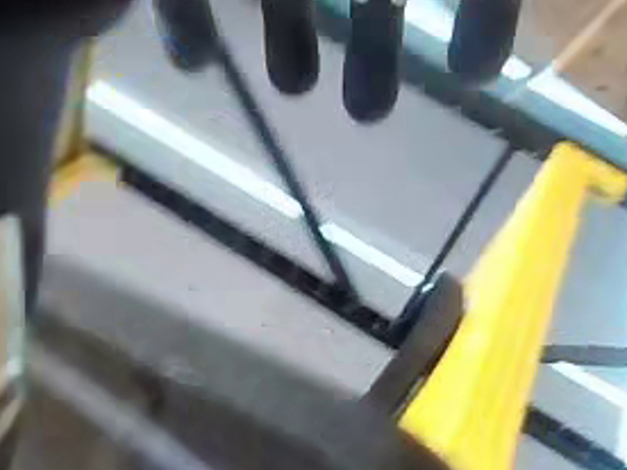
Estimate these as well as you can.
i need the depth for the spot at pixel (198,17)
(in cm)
approximately 17.9 cm
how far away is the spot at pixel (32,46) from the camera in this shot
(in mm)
approximately 64 mm
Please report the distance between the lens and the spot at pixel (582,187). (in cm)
approximately 82.9 cm
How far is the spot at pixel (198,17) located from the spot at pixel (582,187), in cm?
approximately 73.3 cm
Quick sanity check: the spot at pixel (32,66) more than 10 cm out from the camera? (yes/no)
no
